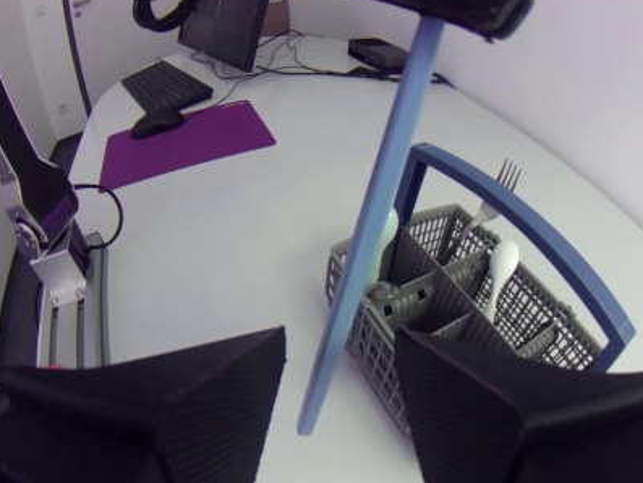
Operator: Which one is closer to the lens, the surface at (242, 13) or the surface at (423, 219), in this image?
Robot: surface at (423, 219)
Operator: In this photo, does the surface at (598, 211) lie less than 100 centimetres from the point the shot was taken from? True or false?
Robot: True
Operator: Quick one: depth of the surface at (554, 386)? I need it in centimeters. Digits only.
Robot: 5.9
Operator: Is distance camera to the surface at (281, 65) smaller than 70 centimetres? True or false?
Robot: False
